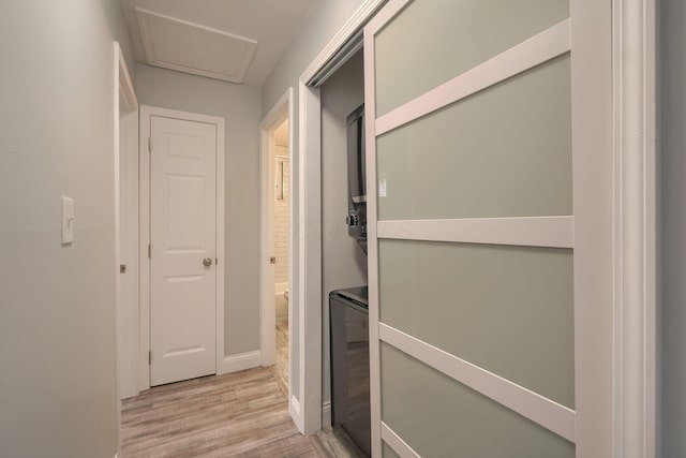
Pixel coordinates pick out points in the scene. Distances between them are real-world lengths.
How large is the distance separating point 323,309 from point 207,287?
1234 mm

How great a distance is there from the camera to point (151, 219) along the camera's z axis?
97.3 inches

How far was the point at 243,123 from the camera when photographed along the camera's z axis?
111 inches

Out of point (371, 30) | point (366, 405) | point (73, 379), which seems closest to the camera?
point (73, 379)

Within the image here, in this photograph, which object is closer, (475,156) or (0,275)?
(0,275)

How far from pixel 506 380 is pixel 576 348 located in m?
0.22

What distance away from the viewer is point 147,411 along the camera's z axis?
2172 mm

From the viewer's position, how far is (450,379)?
0.94 metres

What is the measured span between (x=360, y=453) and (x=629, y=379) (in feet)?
4.94

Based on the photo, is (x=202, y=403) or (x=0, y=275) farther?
(x=202, y=403)

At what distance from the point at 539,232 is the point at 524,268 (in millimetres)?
94

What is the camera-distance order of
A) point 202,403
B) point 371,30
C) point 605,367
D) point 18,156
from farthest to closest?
point 202,403 > point 371,30 > point 18,156 > point 605,367

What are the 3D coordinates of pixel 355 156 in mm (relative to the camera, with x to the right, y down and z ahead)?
(70, -411, 1780)

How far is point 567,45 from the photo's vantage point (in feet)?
2.06

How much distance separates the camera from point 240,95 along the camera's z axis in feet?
9.19

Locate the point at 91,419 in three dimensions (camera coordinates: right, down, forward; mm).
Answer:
(-943, 716, 1184)

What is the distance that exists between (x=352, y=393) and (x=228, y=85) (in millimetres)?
2601

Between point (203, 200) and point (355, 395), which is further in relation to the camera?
point (203, 200)

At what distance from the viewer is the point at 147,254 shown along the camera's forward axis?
2.45 m

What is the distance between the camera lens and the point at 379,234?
124 centimetres

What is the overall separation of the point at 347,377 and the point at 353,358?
15 cm

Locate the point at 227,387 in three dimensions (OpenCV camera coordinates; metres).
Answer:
(-0.91, 1.25, 2.49)

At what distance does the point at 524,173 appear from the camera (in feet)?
2.38
